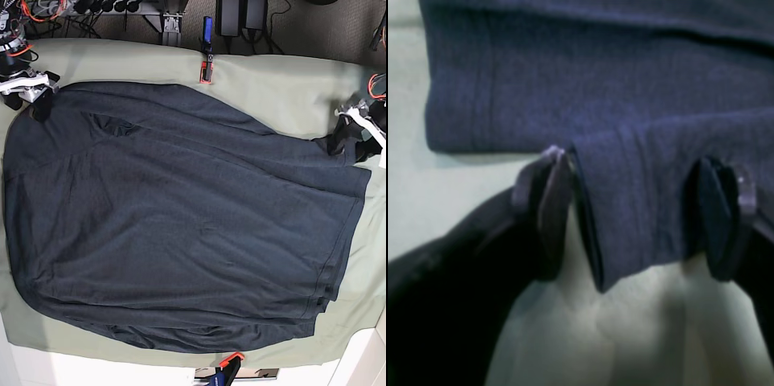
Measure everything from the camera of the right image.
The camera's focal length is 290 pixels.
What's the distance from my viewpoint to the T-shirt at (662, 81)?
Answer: approximately 4.8 inches
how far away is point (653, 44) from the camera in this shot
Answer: approximately 5.0 inches
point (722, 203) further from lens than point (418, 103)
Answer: no
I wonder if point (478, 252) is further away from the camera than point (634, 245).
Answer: no
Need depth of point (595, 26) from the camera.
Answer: approximately 4.9 inches
